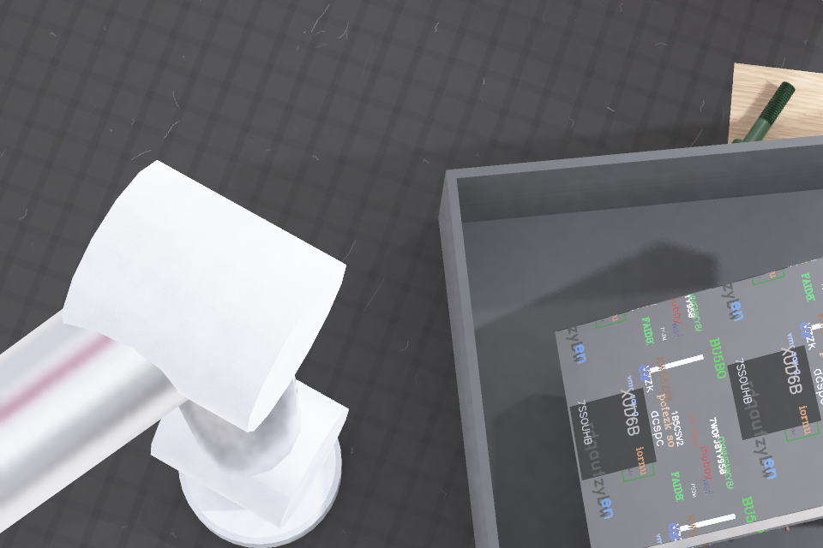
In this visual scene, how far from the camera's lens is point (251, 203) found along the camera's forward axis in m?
1.423

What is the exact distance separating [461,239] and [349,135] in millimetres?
180

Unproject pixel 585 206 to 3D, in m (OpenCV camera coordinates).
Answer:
(0.126, -0.049, 1.412)

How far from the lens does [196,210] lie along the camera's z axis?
0.829 m

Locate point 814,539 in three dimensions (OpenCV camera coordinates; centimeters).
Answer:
(28.4, 18.7, 137.2)

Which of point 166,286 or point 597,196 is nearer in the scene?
point 166,286

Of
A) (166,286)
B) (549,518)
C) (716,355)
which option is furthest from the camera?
(549,518)

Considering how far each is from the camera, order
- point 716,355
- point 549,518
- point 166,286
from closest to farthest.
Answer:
point 166,286, point 716,355, point 549,518

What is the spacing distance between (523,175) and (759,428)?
0.759ft

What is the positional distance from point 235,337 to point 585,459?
1.735ft

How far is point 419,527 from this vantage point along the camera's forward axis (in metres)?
1.369

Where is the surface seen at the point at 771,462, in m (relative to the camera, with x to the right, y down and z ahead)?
(0.230, 0.121, 1.244)

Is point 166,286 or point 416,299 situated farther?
point 416,299

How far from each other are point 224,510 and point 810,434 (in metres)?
0.398

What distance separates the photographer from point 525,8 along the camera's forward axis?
57.69 inches

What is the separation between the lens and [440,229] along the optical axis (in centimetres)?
141.6

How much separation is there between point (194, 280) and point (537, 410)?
0.609 m

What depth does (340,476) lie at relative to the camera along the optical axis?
1356mm

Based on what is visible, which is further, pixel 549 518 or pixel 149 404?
pixel 549 518

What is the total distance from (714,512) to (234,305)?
1.741 ft

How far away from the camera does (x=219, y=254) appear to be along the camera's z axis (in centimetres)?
81.8

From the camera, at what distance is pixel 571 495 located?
137.5cm

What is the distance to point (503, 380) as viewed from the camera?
139.3 cm
